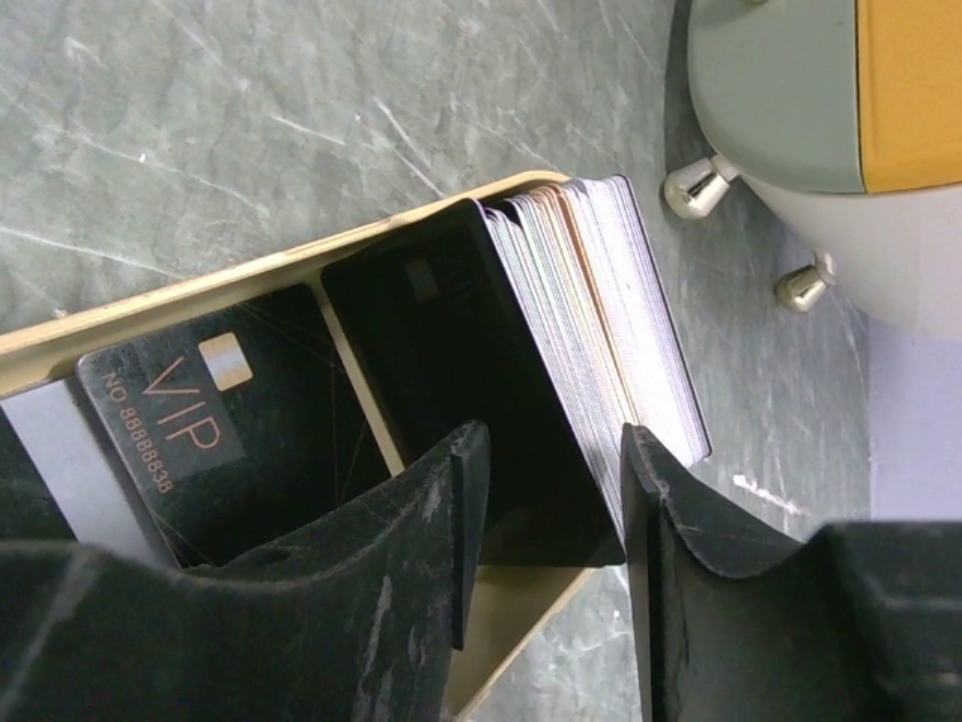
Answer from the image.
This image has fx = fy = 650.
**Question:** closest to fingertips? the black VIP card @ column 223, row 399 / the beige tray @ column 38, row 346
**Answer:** The black VIP card

